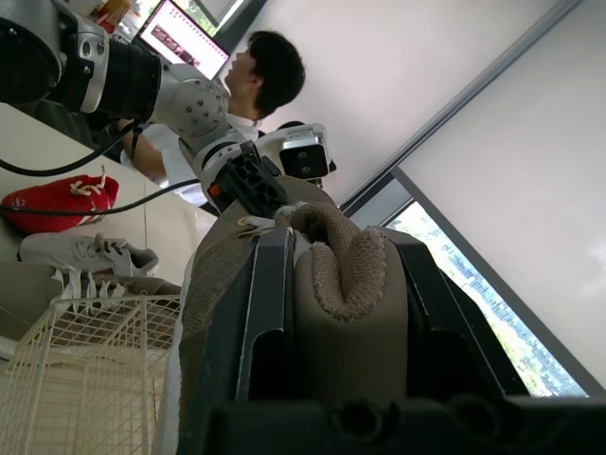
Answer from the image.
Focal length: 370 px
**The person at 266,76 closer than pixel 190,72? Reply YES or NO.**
NO

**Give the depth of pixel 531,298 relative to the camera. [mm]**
871 mm

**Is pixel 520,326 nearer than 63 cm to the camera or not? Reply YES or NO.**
NO

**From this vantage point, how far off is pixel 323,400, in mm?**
65 mm

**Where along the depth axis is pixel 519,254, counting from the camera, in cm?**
91.2 cm

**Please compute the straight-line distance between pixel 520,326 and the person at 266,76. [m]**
0.894 m

